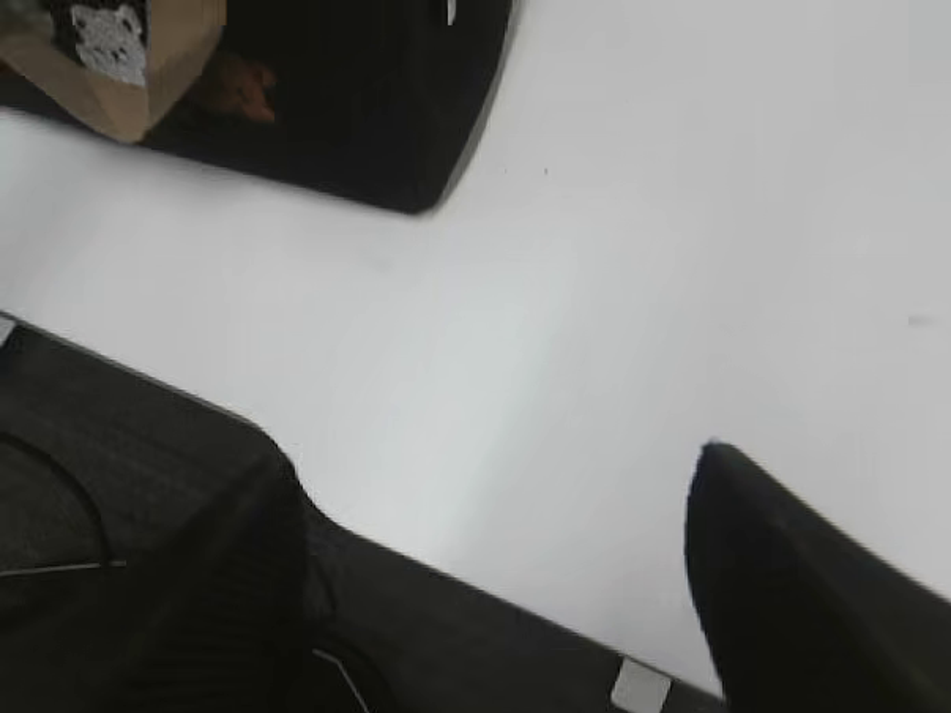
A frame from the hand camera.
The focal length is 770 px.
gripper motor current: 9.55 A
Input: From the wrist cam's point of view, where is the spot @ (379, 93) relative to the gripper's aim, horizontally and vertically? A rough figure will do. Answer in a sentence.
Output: You'd go 41 mm to the left and 40 mm up.
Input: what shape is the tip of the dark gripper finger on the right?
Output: it comes to a narrow, rounded point.
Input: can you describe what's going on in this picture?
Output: a gripper's two dark fingers are over a mostly bare, pale surface. at the top left there's a black object with something tan and a small white animal-face design by it. below the edge of the surface it's dark, with some cables or thin curved lines showing.
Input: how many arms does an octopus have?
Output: eight arms
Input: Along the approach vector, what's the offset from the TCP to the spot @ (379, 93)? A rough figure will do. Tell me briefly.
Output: 204 mm forward.
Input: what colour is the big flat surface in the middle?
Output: it's white, with a slightly greyish tint.
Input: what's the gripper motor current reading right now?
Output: 9.55 A
